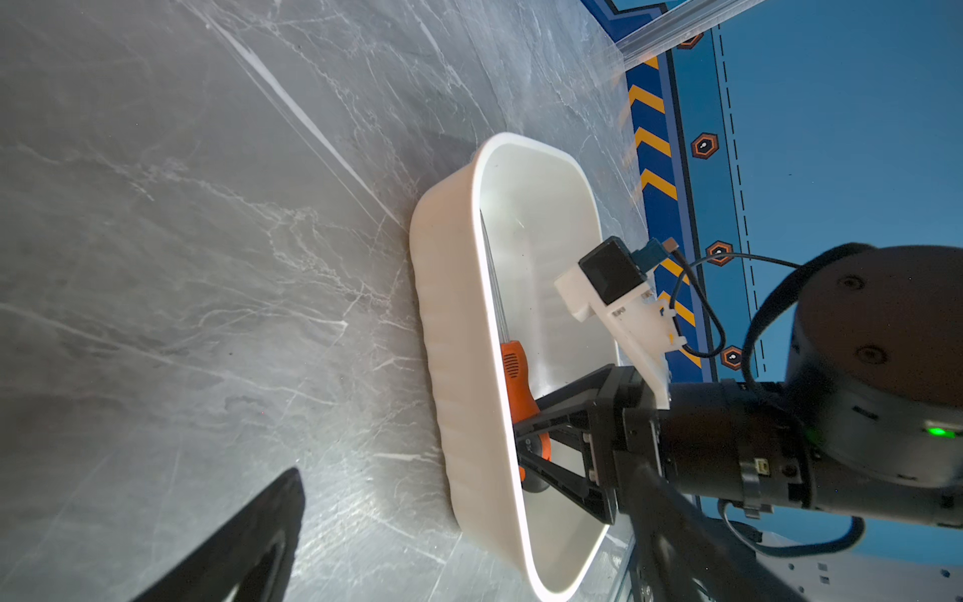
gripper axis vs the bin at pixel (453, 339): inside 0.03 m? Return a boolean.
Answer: True
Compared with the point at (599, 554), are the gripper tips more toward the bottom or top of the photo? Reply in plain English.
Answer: The gripper tips are closer to the top edge than the point at (599, 554).
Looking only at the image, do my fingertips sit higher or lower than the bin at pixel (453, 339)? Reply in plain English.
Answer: The fingertips are lower in the image.
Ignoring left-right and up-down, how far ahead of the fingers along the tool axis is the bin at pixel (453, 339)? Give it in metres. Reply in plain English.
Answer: The bin at pixel (453, 339): 0.090 m.
